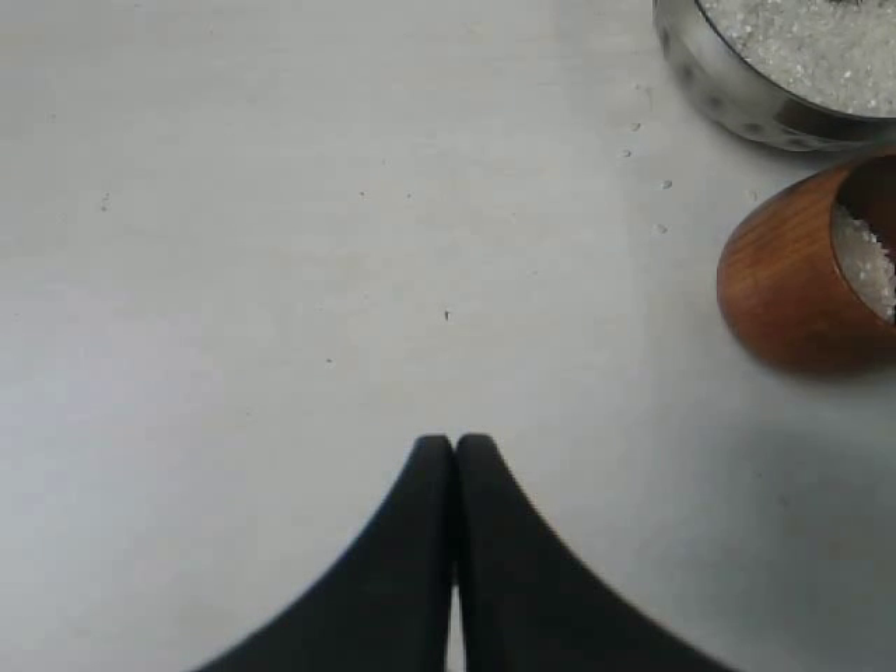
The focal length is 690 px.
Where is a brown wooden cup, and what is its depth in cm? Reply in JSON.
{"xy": [788, 304], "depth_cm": 23.4}
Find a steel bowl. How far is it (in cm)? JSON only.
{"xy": [723, 84], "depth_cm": 26.0}
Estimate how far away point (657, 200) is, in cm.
30.0
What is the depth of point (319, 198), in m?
0.28
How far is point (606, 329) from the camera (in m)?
0.28
